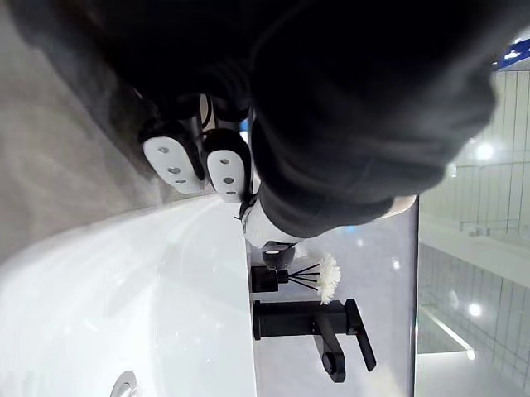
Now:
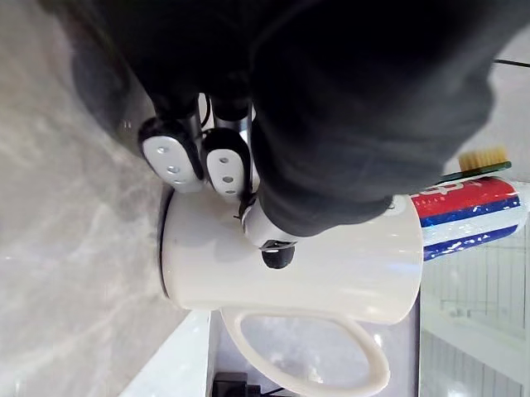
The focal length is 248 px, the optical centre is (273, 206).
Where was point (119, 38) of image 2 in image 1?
on the gripper
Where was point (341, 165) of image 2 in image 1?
on the gripper
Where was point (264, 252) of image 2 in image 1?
on the gripper
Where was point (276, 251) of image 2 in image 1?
on the gripper
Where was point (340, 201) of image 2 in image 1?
on the gripper
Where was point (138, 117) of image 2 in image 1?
on the gripper
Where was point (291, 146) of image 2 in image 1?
on the gripper
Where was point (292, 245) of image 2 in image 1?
on the gripper
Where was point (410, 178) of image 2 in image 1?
on the gripper
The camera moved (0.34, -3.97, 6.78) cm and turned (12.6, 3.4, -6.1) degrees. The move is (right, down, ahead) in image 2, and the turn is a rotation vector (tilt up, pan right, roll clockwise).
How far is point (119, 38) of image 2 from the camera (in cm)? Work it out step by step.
Same point in image 1: it moves with the camera, so can't triangulate
Depth ≈ 6.8 cm
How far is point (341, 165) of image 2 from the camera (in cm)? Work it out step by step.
Same point in image 1: it moves with the camera, so can't triangulate
Depth ≈ 6.8 cm
